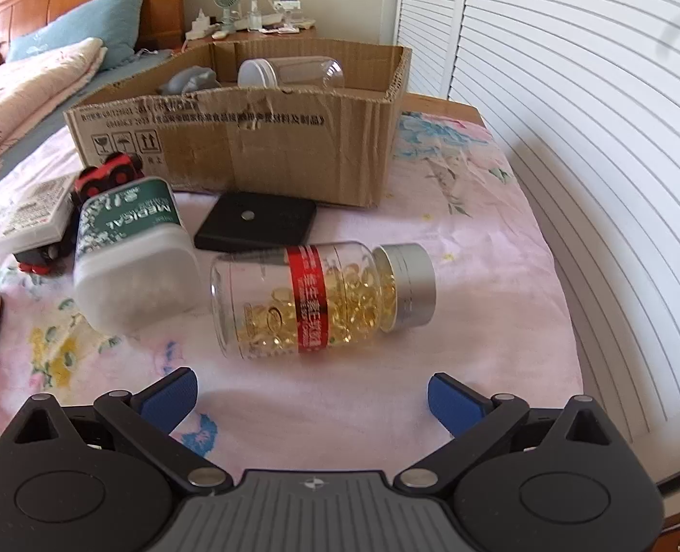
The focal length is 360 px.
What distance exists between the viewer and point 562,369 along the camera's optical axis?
16.0cm

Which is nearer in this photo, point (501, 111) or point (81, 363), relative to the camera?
point (81, 363)

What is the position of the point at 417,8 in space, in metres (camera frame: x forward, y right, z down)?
(0.933, 0.274, -0.888)

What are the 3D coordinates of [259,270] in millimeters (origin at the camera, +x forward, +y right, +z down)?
(140, -32, -2)

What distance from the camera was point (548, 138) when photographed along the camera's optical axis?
39.1 cm

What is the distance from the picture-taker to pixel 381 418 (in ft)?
0.464

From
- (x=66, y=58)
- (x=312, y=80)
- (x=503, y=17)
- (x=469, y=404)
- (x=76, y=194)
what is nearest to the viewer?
(x=469, y=404)

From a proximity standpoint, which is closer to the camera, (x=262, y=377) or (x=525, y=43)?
(x=262, y=377)

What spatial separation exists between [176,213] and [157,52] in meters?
1.257

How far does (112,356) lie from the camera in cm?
15.1

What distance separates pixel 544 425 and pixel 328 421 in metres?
0.089

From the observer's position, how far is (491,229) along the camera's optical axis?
228mm

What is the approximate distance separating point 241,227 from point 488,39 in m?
0.588

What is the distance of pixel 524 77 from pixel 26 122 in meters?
1.072

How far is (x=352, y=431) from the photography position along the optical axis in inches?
5.40

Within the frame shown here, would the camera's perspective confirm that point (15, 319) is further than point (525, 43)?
No

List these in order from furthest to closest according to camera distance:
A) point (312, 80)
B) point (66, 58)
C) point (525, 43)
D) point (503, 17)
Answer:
point (66, 58)
point (503, 17)
point (525, 43)
point (312, 80)

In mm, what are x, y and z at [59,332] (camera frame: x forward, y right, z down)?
(156, -158, 31)

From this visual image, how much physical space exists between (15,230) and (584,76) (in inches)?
21.34

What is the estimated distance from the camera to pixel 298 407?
14.4 centimetres

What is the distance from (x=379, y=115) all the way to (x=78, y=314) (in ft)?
0.666

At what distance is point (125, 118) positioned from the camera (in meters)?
0.201

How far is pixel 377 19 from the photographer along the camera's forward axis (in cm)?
121.9
